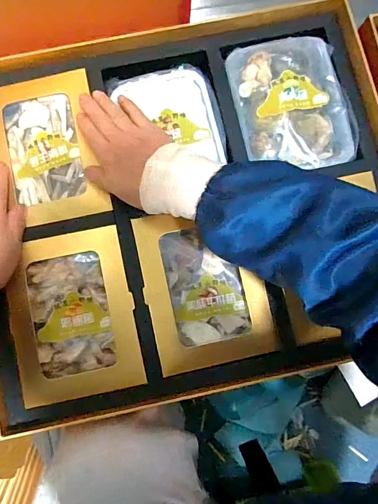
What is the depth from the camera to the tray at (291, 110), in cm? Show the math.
Edge pixels: (276, 39), (309, 169)
Real size across the line of sight ≈ 16.1 cm
Apparent size = √((309 - 276)² + (169 - 39)²) = 134 px
Focal length ≈ 370 px
Depth = focal length × real size / apparent size = 370 × 16.1 / 134 = 44.5 cm
